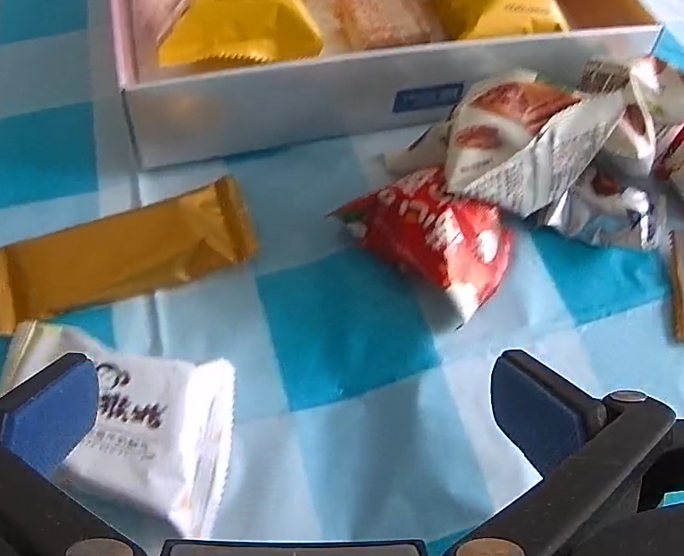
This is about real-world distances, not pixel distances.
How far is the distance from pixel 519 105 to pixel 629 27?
0.125 m

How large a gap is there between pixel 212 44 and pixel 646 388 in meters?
0.232

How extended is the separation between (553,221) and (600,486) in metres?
0.198

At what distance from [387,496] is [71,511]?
0.507ft

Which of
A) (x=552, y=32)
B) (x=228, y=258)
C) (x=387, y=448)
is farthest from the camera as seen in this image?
(x=552, y=32)

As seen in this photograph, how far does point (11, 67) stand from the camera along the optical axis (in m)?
0.299

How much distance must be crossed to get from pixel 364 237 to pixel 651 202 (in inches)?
4.91

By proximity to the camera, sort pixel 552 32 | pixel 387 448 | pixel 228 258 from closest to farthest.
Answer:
pixel 387 448 → pixel 228 258 → pixel 552 32

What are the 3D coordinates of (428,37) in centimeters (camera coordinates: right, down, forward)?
(4.1, -11.0, 29.3)

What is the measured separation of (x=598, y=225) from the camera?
0.848ft

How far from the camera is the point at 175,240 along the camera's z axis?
0.244 metres

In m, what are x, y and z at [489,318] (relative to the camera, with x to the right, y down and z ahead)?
(0.054, 0.016, 0.242)

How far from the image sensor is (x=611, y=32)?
27.2cm

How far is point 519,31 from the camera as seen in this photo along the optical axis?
283mm

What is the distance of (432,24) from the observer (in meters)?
0.305

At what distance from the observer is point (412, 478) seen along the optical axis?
212 millimetres

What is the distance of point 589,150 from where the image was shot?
0.235 metres

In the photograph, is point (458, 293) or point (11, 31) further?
point (11, 31)

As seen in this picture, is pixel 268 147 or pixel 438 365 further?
pixel 268 147

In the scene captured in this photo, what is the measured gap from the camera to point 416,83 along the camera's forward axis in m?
0.267

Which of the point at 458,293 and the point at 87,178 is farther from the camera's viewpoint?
the point at 87,178

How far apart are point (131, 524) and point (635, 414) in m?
0.162

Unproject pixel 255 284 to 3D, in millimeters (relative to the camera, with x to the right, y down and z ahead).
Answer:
(-32, 3, 249)
